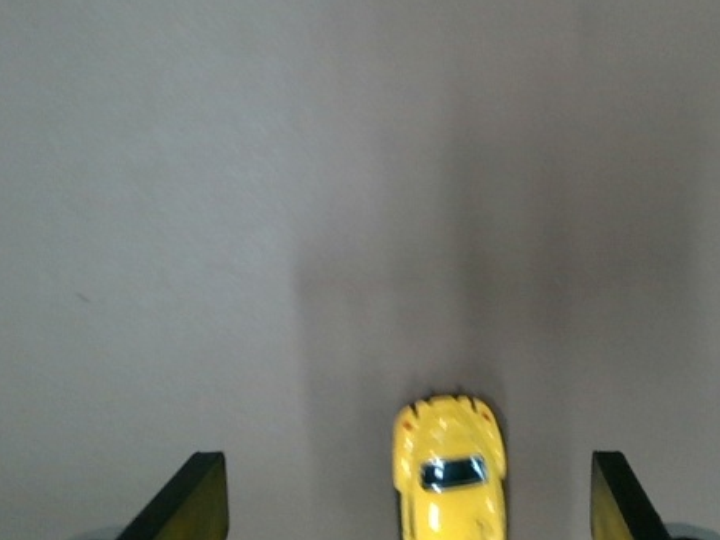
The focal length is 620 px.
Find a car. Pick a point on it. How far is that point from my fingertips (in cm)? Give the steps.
Where the fingertips would meet: pixel (410, 463), depth ~ 16.4 cm
Car: pixel (454, 502), depth ~ 22.4 cm
Forward = object depth - fingertip depth = 22.4 - 16.4 = 6.0 cm
Right of the fingertips ~ 1.2 cm
Down from the fingertips ~ 3.7 cm
Straight-line distance = sqrt(forward**2 + right**2 + down**2) = sqrt(6.0**2 + 1.2**2 + 3.7**2) = 7.2 cm
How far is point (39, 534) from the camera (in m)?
0.241
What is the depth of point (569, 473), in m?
0.266
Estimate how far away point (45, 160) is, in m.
0.222
